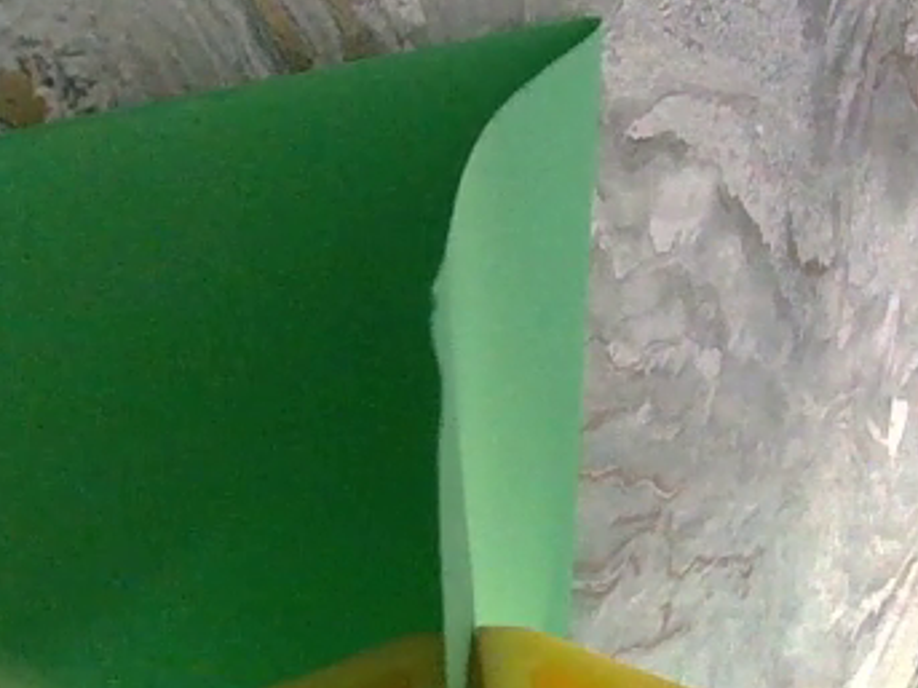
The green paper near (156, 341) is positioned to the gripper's left.
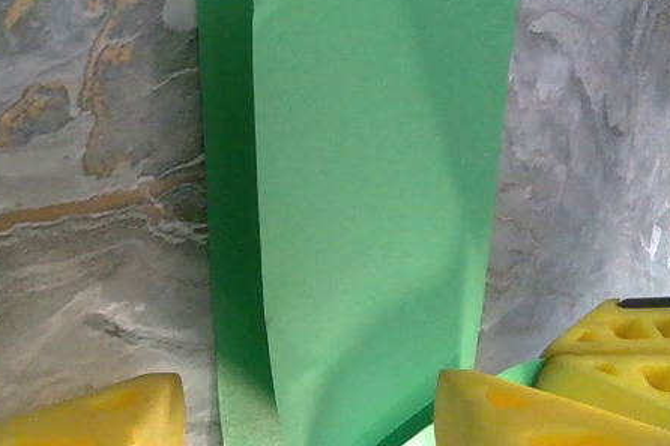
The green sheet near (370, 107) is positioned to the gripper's right.
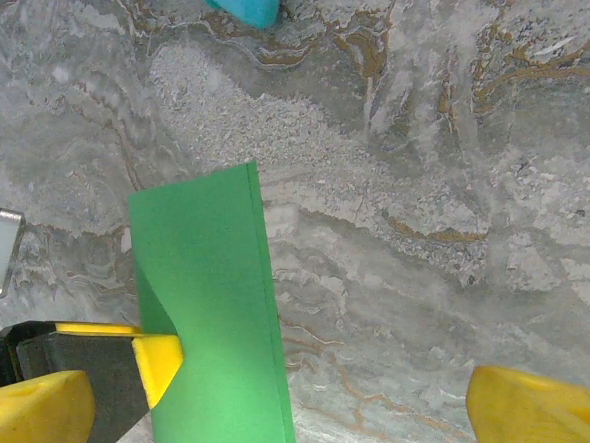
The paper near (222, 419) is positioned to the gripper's left.
